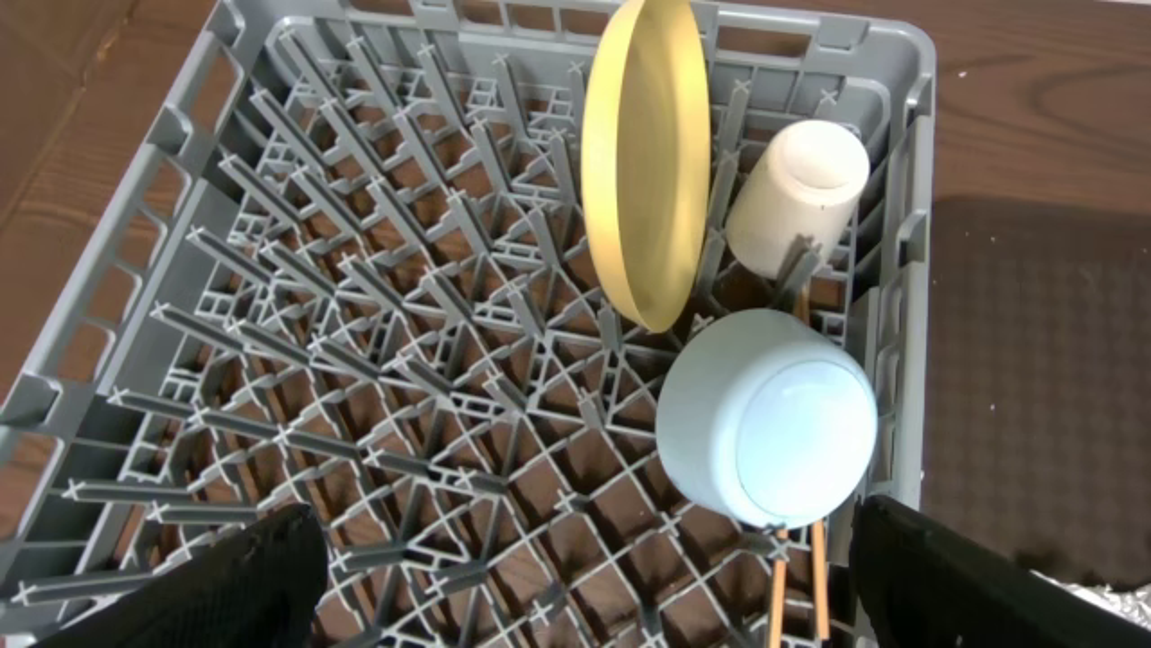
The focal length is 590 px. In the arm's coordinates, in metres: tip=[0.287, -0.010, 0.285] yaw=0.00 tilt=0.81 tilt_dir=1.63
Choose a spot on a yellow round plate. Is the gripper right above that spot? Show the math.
Yellow round plate: pixel (644, 164)
Spot straight below the gripper: (603, 535)
Error right in the image ≈ 0.026 m
Error up in the image ≈ 0.206 m
Image right, in the arm's axes = (cos(yaw), sin(yaw)) = (cos(0.00), sin(0.00)) = (1.000, 0.000)
Image up, in the arm's axes = (-sin(yaw), cos(yaw)) = (0.000, 1.000)
Move = error right × image right + error up × image up = 0.026 × (1.000, 0.000) + 0.206 × (0.000, 1.000) = (0.026, 0.206) m
Goal = tip + move = (0.287, -0.010) + (0.026, 0.206) = (0.313, 0.196) m
Distance to move = √(0.026² + 0.206²) = 0.208 m
Lined up (within 0.02 m)? 0.208 ≥ 0.02, so no
